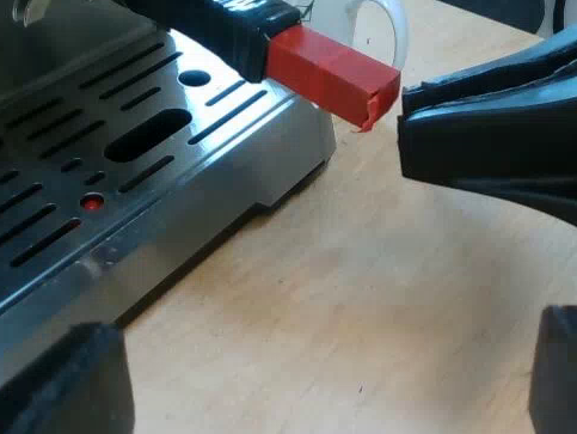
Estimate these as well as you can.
Is the spot at (161, 396) set back farther from the camera than the worktop seen at (396, 298)? Answer yes or no. -> No
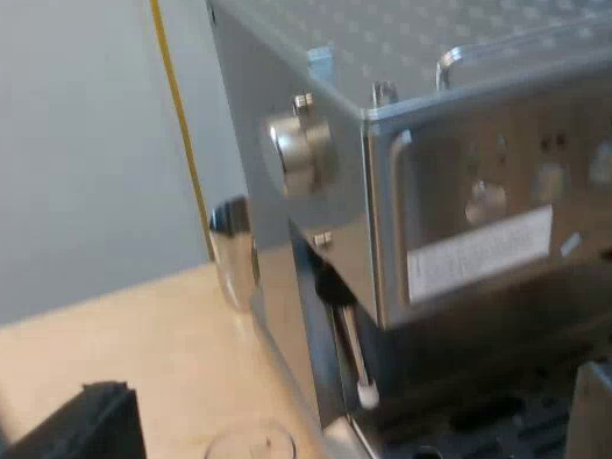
Is the espresso machine seen at (479, 201) set back farther from the camera than the wooden table seen at (130, 330)? Answer yes or no. -> No
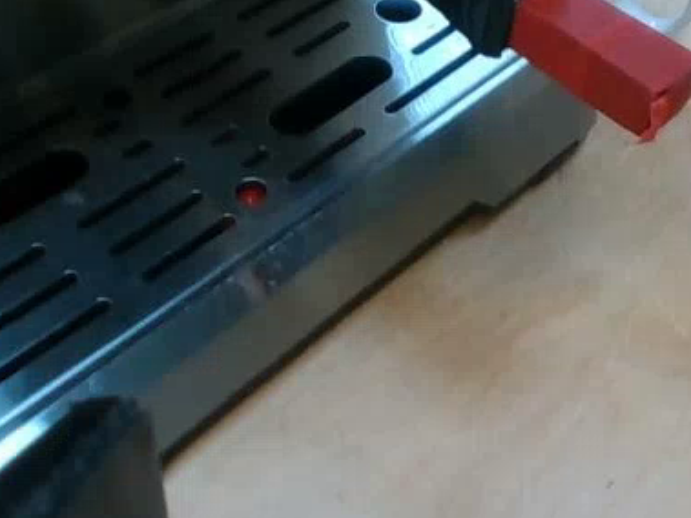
Is the spot at (117, 318) set back farther from the camera than the wooden table seen at (662, 358)? Answer yes or no. -> No
